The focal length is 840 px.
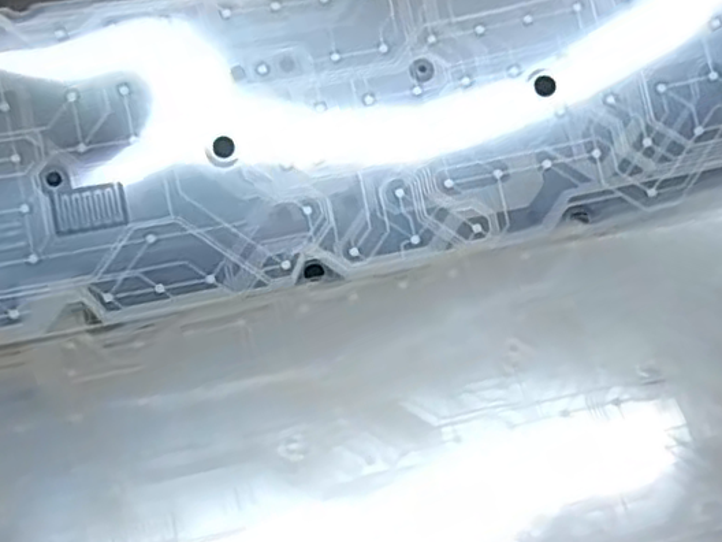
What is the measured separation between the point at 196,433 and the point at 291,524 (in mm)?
47

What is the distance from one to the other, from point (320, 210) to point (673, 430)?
0.149 m

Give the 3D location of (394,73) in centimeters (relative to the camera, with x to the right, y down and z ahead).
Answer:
(1.3, -7.6, 32.7)

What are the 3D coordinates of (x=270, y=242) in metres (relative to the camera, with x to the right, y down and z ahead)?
(-0.034, -0.010, 0.320)

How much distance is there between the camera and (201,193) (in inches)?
12.69

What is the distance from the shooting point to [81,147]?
32.1cm

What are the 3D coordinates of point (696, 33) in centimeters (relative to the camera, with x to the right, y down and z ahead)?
(12.6, -8.9, 31.3)

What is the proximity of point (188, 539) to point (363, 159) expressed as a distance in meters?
0.150

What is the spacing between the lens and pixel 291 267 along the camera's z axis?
31.9 centimetres

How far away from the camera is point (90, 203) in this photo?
0.320 meters

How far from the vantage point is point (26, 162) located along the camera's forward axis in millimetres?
319

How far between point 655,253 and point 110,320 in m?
0.203

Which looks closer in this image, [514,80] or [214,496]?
[214,496]

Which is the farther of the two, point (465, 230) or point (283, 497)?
point (465, 230)

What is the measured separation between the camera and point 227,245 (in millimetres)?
321

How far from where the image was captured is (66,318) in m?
0.317

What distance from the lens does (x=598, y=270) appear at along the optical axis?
30.9 cm

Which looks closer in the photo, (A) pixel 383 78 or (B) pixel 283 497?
(B) pixel 283 497

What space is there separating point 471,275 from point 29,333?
164mm

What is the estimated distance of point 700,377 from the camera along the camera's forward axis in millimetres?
288

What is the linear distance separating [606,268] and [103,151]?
0.634 feet
